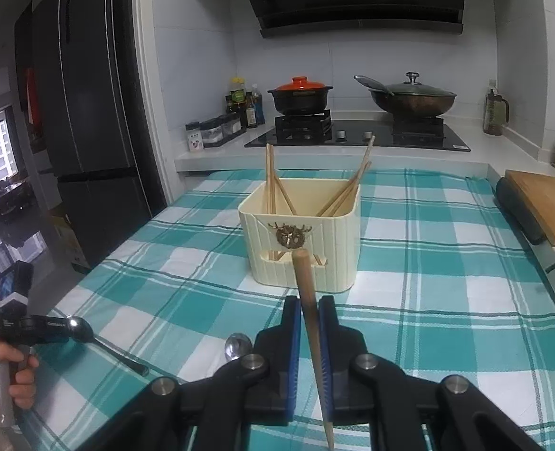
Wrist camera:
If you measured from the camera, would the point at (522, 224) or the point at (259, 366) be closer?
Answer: The closer one is the point at (259, 366).
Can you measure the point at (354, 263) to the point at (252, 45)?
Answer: Around 50.6 in, point to point.
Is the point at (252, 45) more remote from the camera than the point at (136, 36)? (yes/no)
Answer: yes
